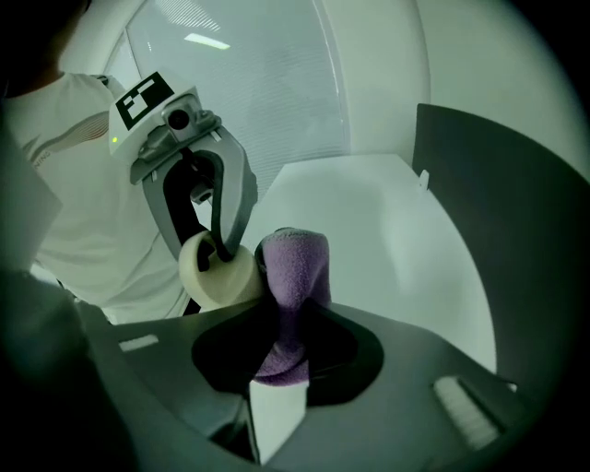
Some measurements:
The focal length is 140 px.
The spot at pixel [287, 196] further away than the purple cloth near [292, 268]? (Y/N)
Y
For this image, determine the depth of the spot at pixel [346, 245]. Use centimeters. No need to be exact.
about 30 cm
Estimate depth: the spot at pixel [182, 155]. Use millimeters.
about 94 mm
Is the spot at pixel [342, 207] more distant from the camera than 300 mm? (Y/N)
Y
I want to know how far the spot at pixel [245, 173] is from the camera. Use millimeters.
about 95 mm
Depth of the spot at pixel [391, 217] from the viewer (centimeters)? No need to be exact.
about 31 cm
